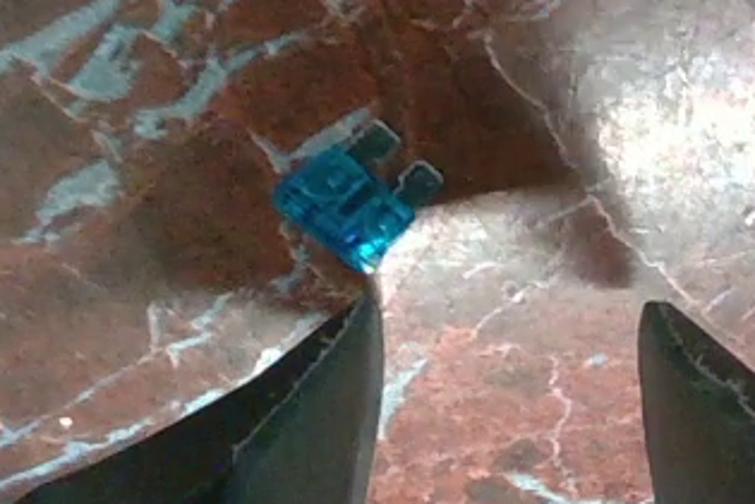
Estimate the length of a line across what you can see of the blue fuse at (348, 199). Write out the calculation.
Actual size ≈ 1.8 cm
Edge pixels: (317, 239), (397, 140)
Size in the image = √((397 − 317)² + (239 − 140)²) = 127 px
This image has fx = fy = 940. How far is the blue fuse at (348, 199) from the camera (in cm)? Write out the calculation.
Distance from the camera = focal length × actual size ÷ size in the image = 940 × 1.8 ÷ 127 = 13.3 cm
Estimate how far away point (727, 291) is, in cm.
16.1
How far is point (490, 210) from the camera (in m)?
0.144
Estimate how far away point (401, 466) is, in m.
0.169
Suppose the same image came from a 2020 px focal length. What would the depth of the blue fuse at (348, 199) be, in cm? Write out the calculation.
Distance from the camera = focal length × actual size ÷ size in the image = 2020 × 1.8 ÷ 127 = 28.6 cm
